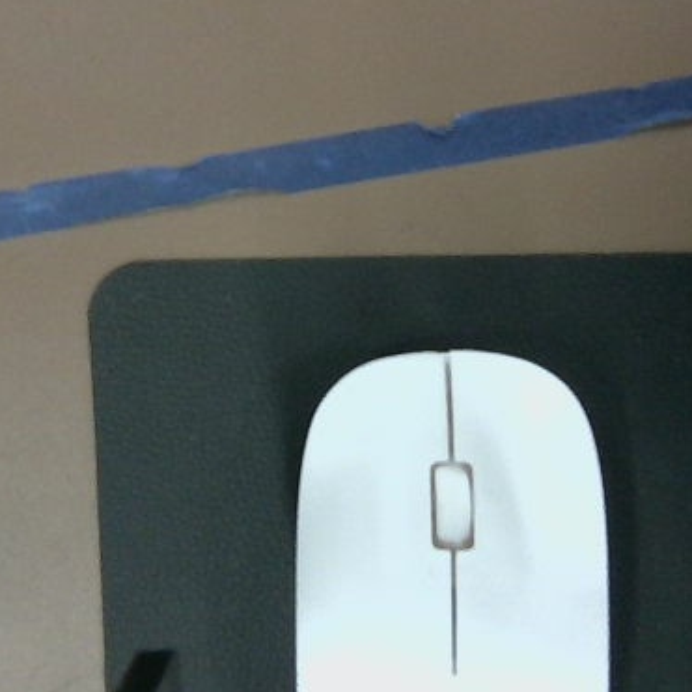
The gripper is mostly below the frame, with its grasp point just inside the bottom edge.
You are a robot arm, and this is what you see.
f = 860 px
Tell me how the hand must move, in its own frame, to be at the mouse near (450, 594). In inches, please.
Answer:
0.1 in right; 0.4 in up; 0.5 in forward
